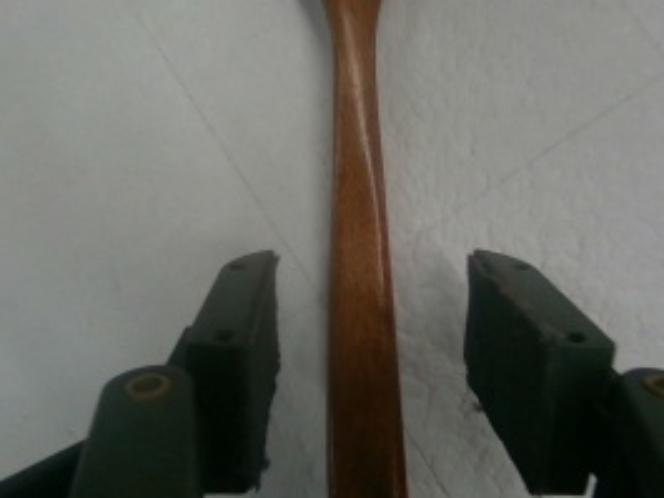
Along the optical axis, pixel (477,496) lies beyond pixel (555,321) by 4cm.
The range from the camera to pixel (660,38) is 12cm.
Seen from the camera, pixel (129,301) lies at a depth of 12cm.
